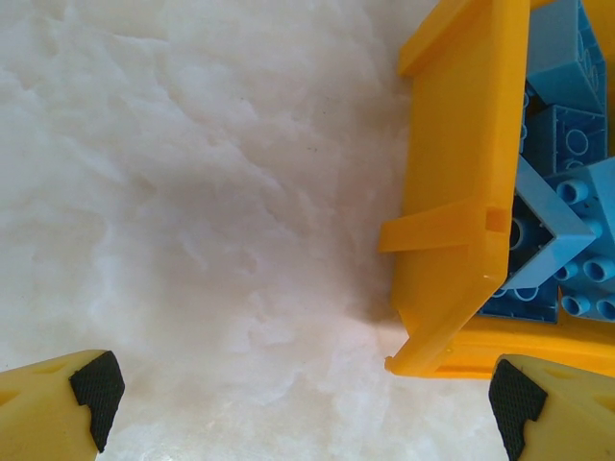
The camera is separated from the spot at (511,369) by 8.6 cm.
The estimated depth of the spot at (549,244) from the camera is 12.8 cm.
In this image, the depth of the spot at (275,408) is roughly 16.4 cm.
The spot at (149,242) lies at a distance from the spot at (511,369) of about 13.7 cm.
The straight-line distance between the spot at (549,244) and the spot at (340,221) is 8.4 cm.
The spot at (299,399) and the spot at (282,241) are 7.0 cm apart.
